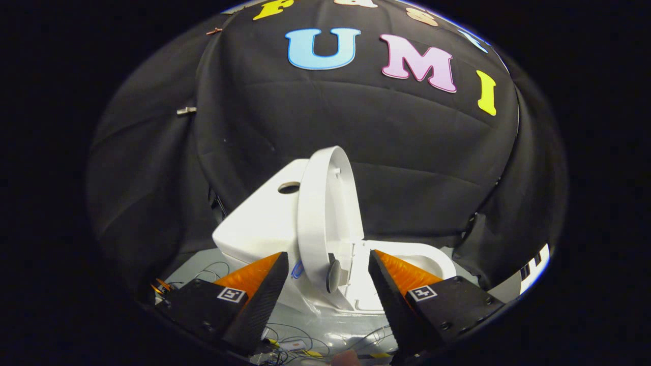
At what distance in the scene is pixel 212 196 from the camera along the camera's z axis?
814 mm

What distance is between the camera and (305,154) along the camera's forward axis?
2.261 feet

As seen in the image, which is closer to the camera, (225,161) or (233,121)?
(233,121)

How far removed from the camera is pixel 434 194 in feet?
2.437

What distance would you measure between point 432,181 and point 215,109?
111.8 cm

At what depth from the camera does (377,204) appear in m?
0.802

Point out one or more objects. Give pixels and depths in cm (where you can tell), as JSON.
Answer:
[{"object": "striped board", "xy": [533, 267]}, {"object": "tank", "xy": [265, 224], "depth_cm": 21.1}, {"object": "bowl", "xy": [421, 258], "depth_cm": 48.3}]

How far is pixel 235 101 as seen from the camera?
55.5 centimetres

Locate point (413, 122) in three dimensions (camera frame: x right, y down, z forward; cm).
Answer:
(34.0, -31.4, 56.4)

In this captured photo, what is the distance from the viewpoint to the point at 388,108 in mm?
546

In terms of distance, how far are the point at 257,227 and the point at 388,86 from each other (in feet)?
2.206

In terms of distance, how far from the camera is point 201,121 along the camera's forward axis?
546mm

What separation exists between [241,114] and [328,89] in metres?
0.392

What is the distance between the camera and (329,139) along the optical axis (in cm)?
64.4

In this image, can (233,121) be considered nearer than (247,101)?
No

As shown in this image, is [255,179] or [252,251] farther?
[255,179]

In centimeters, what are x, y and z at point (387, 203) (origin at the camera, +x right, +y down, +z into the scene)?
(28.5, 7.6, 79.3)

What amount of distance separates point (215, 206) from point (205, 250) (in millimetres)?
406
